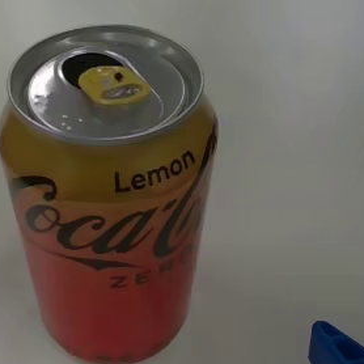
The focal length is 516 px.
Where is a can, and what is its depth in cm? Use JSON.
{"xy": [112, 196], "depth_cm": 13.5}
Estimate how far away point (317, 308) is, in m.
0.230
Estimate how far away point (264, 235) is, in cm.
25.9
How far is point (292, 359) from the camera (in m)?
0.213
